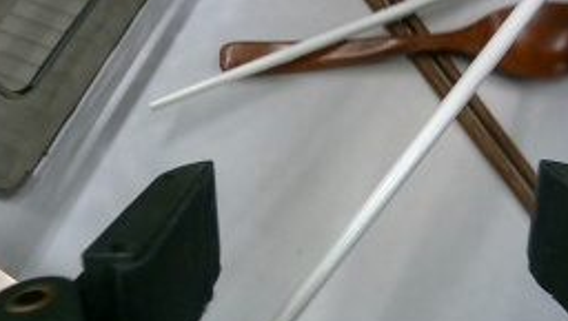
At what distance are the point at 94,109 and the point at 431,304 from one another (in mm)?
169

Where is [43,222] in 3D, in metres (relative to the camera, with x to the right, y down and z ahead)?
(-0.098, 0.026, 0.209)

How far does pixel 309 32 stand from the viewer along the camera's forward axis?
23.5cm

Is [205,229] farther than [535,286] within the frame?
No

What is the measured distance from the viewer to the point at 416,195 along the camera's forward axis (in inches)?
7.90

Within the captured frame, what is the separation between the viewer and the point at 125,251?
0.072 meters

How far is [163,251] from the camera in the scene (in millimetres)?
76

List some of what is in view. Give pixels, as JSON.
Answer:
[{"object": "wooden spoon", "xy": [531, 43]}]

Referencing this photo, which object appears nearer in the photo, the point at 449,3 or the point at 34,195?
the point at 34,195

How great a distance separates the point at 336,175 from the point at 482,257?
0.069 m

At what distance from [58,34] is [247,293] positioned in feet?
0.506

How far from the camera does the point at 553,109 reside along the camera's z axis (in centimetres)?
21.0

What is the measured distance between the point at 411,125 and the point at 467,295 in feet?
0.252

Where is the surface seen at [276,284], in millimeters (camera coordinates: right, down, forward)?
(-3, 49, 192)

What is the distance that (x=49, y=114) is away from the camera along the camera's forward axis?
211 millimetres

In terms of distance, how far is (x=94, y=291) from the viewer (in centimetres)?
7.1

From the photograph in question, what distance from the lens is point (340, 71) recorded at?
0.738ft

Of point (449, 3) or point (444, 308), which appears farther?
point (449, 3)
